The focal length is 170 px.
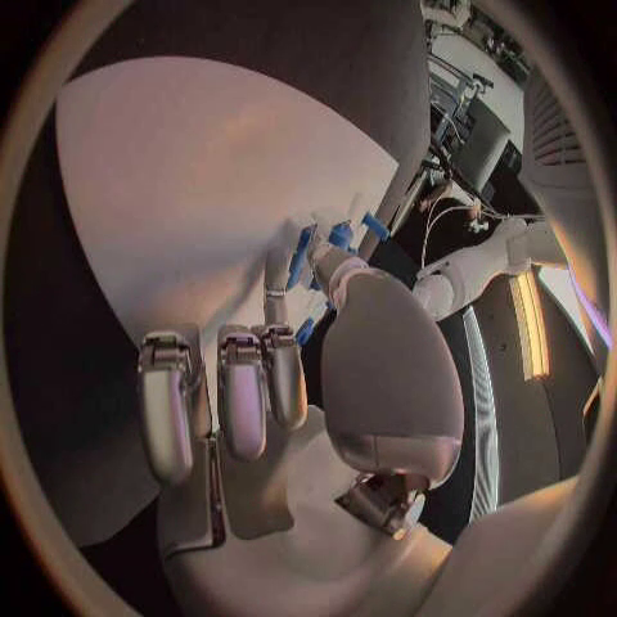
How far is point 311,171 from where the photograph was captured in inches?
4.19

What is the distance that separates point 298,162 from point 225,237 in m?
0.06

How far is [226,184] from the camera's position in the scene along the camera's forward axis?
0.220 feet

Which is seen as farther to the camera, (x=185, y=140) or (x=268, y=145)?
(x=268, y=145)

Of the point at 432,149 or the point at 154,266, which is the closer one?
the point at 154,266

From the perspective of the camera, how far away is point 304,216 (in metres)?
0.13

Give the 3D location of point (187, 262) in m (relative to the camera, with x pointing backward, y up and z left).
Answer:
(-0.072, 0.017, 0.057)

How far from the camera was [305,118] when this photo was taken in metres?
0.07

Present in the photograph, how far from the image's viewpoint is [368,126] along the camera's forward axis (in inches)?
4.72

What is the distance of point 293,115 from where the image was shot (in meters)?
0.07

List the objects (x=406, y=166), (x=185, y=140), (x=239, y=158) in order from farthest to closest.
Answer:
1. (x=406, y=166)
2. (x=239, y=158)
3. (x=185, y=140)

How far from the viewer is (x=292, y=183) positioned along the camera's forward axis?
3.91 inches

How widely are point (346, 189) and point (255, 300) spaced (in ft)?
0.41

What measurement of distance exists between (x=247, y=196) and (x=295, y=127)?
0.04 m

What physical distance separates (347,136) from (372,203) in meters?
0.16

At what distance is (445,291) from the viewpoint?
0.30 meters

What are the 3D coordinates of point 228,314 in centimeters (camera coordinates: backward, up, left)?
(-12.3, -0.4, 5.7)

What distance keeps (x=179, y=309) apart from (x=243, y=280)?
4.7cm

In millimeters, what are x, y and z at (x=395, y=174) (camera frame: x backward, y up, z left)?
(-274, 210, -180)

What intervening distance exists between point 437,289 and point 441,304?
0.03 metres

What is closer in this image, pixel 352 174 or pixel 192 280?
pixel 192 280

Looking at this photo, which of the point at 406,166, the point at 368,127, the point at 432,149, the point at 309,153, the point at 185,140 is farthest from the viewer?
the point at 432,149

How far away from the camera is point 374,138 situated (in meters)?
0.14
